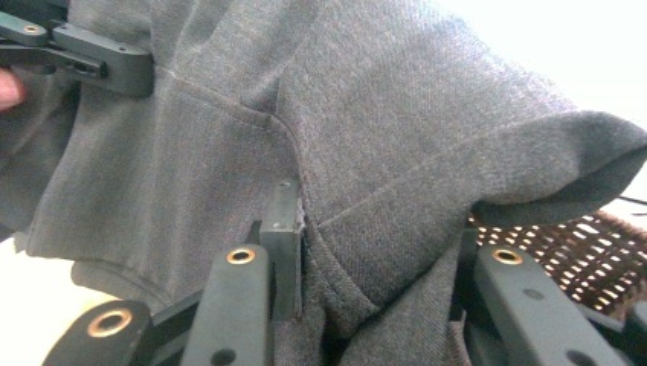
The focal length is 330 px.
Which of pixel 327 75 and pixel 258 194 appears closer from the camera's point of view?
pixel 327 75

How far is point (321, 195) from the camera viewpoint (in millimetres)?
88

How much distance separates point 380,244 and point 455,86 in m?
0.042

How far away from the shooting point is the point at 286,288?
81 mm

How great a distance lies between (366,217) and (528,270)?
1.39 inches

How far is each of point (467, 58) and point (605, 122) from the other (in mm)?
32

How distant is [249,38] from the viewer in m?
0.122

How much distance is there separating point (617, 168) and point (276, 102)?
94mm

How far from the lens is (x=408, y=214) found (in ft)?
0.254

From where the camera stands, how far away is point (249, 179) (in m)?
0.124

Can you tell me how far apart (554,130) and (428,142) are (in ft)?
0.084

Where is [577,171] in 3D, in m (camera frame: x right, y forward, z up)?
(0.054, 0.070, 0.003)

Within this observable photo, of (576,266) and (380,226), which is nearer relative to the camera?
(380,226)

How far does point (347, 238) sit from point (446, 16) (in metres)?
0.063

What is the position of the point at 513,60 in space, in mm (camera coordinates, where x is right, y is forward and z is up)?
(45, 77, 29)

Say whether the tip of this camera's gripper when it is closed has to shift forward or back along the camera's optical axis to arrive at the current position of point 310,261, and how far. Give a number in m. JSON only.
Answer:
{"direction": "back", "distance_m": 0.028}

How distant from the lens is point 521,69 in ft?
0.247

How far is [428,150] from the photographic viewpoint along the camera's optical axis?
0.079 m

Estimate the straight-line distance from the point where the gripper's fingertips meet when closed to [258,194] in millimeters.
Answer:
34

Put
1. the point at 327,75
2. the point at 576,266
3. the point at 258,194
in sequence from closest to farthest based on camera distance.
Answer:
the point at 327,75, the point at 258,194, the point at 576,266

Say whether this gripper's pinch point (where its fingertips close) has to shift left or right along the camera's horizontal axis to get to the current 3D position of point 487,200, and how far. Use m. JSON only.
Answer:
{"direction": "right", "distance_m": 0.027}

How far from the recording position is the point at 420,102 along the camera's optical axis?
0.269 feet

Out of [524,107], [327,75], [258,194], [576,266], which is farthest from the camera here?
[576,266]

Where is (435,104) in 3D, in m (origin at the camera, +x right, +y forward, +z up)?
(0.028, 0.080, 0.019)

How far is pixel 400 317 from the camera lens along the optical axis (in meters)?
0.075

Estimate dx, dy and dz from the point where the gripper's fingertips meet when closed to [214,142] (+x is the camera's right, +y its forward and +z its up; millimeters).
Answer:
(-50, 14, 24)
